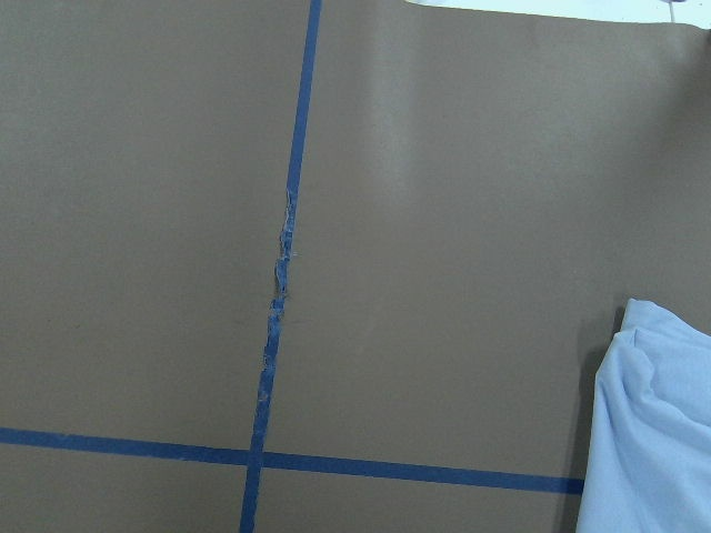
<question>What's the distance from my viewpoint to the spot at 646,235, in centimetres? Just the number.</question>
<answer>41</answer>
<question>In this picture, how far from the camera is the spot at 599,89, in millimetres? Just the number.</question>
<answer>448</answer>
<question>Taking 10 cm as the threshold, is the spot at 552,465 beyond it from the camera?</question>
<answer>Yes</answer>
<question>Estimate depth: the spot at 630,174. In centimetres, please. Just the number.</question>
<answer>42</answer>
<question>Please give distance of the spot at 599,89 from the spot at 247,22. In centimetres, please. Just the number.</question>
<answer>32</answer>
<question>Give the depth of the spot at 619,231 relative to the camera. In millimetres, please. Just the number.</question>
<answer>409</answer>
